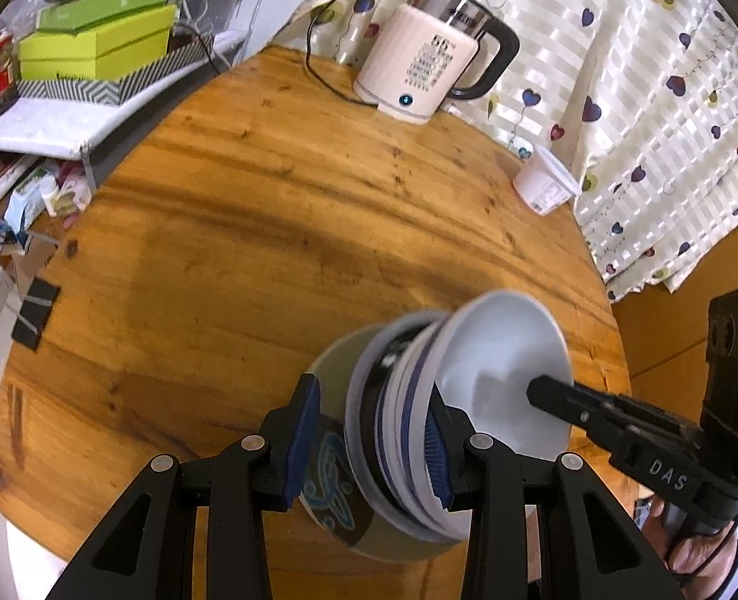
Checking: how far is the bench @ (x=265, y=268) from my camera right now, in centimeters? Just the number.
21.4

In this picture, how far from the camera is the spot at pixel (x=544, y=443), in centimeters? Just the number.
14.1

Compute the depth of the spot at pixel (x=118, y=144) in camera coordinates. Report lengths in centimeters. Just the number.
26.2

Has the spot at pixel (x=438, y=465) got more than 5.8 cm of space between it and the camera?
Yes

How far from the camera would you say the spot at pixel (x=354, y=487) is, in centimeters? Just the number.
14.1

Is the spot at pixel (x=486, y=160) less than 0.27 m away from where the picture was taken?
No

